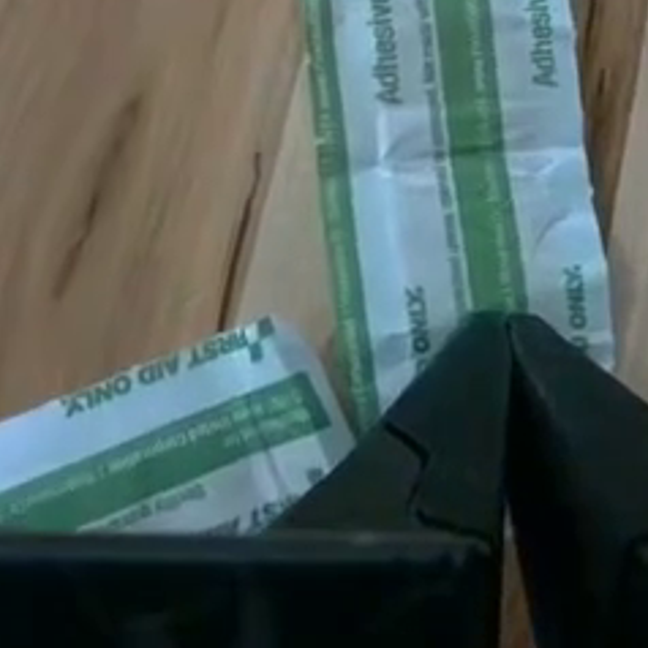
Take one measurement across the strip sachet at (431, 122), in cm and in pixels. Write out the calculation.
Real size ≈ 3.2 cm
Edge pixels: (316, 137), (581, 103)
Size in pixels = √((581 - 316)² + (137 - 103)²) = 267 px
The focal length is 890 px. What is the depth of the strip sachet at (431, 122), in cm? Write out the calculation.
Depth = focal length × real size / size in pixels = 890 × 3.2 / 267 = 10.7 cm
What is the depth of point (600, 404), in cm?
8.0
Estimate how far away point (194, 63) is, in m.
0.102
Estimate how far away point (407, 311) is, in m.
0.101
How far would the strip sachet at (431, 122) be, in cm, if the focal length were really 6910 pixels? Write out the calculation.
Depth = focal length × real size / size in pixels = 6910 × 3.2 / 267 = 82.8 cm
